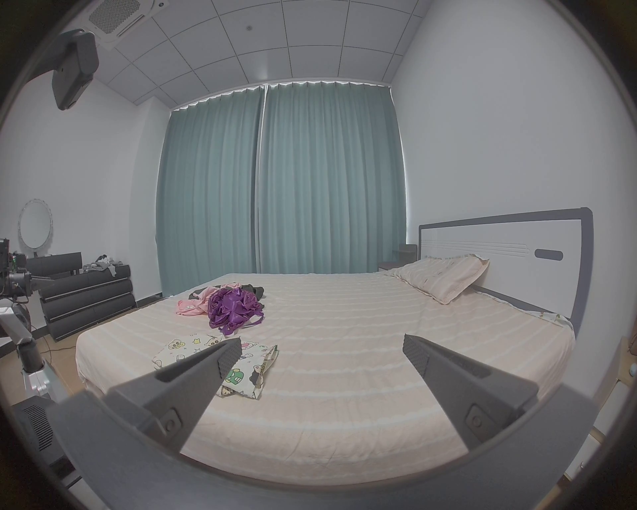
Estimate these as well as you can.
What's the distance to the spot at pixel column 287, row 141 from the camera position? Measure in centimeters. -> Maybe 176.6 centimeters.
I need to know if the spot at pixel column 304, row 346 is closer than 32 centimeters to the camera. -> No.
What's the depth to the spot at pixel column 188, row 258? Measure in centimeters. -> 189.1 centimeters or so.
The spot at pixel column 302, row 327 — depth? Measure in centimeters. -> Its depth is about 60.5 centimeters.
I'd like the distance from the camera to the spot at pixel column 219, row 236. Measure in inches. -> 73.5 inches, roughly.
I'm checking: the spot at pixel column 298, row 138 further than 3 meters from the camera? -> No.
